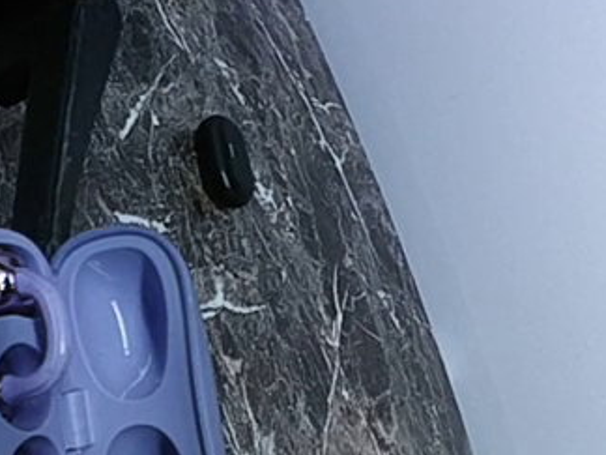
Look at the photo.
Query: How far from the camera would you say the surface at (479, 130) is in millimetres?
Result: 674 mm
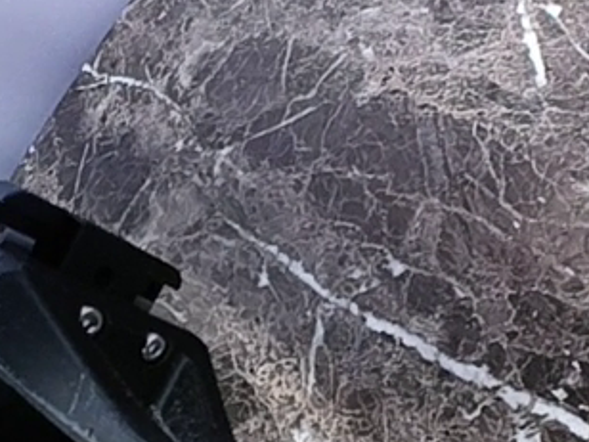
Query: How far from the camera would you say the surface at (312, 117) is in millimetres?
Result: 340 mm
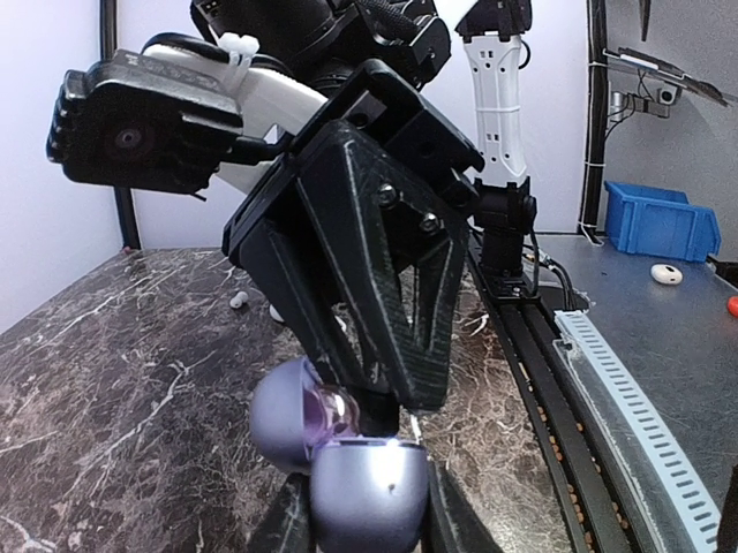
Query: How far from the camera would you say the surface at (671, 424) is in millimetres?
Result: 255 mm
